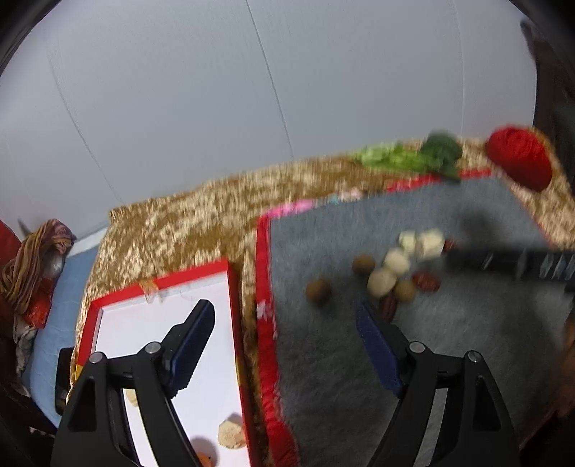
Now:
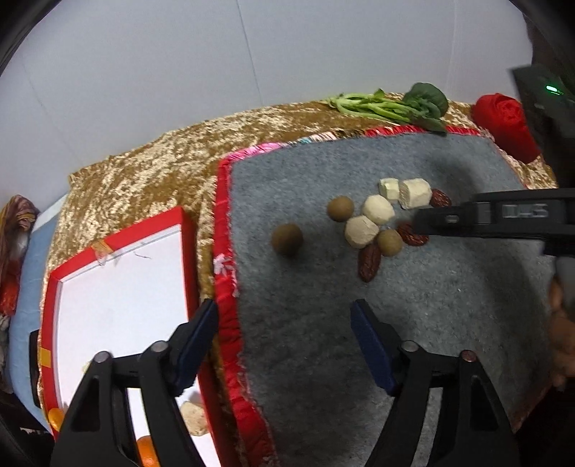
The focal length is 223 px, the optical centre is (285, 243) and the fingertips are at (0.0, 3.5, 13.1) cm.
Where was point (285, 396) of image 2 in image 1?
[311, 418]
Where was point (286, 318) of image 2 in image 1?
[316, 356]
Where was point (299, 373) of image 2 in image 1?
[324, 399]
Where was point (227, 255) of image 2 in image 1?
[268, 303]
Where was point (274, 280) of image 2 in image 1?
[307, 325]
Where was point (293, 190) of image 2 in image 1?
[324, 248]
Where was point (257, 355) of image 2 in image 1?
[291, 385]
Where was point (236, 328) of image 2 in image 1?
[274, 363]
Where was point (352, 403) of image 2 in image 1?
[366, 425]
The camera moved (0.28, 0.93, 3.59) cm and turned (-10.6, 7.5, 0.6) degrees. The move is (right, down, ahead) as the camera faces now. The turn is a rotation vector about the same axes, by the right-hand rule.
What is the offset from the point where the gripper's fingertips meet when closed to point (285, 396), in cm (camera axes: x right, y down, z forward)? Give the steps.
Match in image 1: (311, 418)
Lens distortion: too large to triangulate
Estimated depth ≈ 11.5 cm
Right of the camera ≈ 0.0 cm
Down from the camera ≈ 9.6 cm
From the fingertips = (right, down, depth) - fingertips = (0.0, 9.6, 11.5) - (0.0, 3.5, 13.1) = (0.0, 6.1, -1.6) cm
Between the fingers? no
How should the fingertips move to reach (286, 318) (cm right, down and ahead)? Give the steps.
Match in image 1: (316, 356)
Lens distortion: too large to triangulate
Estimated depth ≈ 14.7 cm
Right of the camera ≈ 0.1 cm
Down from the camera ≈ 5.1 cm
From the fingertips = (right, down, depth) - fingertips = (0.1, 5.1, 14.7) - (0.0, 3.5, 13.1) = (0.1, 1.6, 1.6) cm
Between the fingers? no
